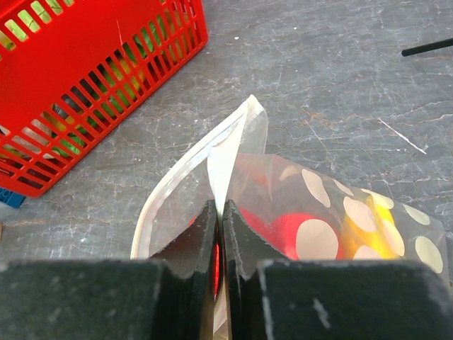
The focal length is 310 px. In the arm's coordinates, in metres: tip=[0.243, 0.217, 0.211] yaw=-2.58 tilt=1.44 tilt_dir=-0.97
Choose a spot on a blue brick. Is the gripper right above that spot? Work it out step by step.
Blue brick: pixel (6, 196)
Going straight down, the gripper lands at: (272, 284)
Offset right in the image ≈ -0.377 m
Offset up in the image ≈ 0.138 m
Image right, in the arm's axes = (cos(yaw), sin(yaw)) = (cos(-2.58), sin(-2.58)) = (-0.846, -0.533)
Image up, in the arm's axes = (-sin(yaw), cos(yaw)) = (0.533, -0.846)
Move = offset right × image right + offset up × image up = -0.377 × (-0.846, -0.533) + 0.138 × (0.533, -0.846) = (0.392, 0.084) m
Goal = tip + move = (0.243, 0.217) + (0.392, 0.084) = (0.635, 0.301) m
Distance to move = √(0.392² + 0.084²) = 0.401 m
Lined up (within 0.02 m)? 0.401 ≥ 0.02, so no
